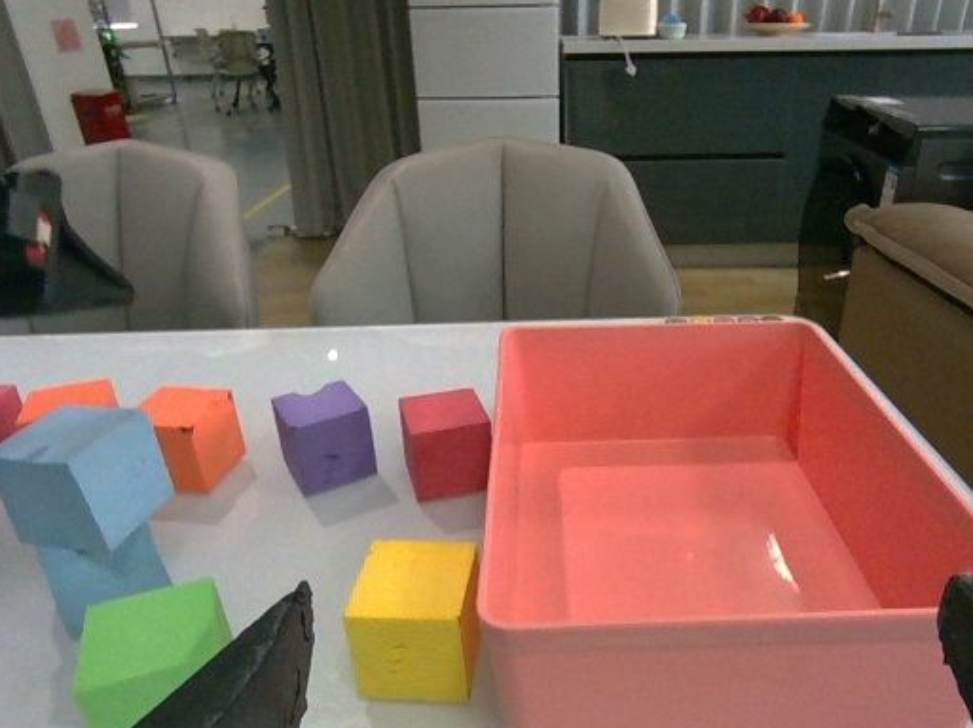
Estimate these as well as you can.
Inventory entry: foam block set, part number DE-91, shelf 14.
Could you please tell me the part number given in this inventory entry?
The part number is DE-91.
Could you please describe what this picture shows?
Several colourful blocks and an open plastic bin sit on a white table, with padded grey chairs and a kitchen-like counter behind it.
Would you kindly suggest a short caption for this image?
Colourful blocks beside a pink bin
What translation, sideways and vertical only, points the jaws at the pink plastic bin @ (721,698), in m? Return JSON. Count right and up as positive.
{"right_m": 0.077, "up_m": -0.206}
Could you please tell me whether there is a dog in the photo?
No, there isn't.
